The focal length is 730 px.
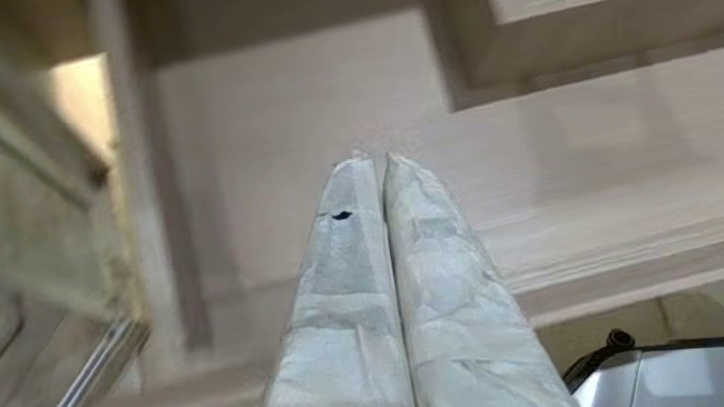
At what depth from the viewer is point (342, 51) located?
2.023ft

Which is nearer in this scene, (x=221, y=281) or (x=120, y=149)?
(x=120, y=149)

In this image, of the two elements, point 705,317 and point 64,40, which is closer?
point 64,40

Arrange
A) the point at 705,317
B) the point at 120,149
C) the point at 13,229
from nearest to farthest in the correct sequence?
the point at 120,149
the point at 13,229
the point at 705,317

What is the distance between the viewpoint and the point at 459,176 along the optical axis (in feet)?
1.953

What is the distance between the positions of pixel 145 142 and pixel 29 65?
197mm

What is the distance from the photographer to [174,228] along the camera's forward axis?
0.498 m

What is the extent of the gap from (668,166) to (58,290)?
1.736 ft

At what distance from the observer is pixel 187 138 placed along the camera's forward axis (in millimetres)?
588

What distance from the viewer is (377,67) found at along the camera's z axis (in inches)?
24.23

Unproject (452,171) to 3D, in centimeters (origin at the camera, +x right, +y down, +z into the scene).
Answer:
(7.3, -2.5, 59.6)

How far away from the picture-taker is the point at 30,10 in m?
0.570

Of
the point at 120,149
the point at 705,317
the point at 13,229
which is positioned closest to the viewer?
the point at 120,149

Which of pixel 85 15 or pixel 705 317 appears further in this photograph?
pixel 705 317

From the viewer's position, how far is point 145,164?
1.499ft

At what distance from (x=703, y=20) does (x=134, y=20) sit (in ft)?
1.493

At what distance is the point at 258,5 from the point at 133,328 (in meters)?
0.380

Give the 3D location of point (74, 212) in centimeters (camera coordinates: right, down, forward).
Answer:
(-31.0, 1.1, 74.6)

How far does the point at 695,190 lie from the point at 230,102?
1.288 ft

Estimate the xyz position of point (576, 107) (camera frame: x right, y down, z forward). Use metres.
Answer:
(0.179, -0.080, 0.618)

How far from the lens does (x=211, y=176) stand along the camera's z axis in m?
0.582

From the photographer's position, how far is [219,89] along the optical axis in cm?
60.1

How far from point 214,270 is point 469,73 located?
0.861ft
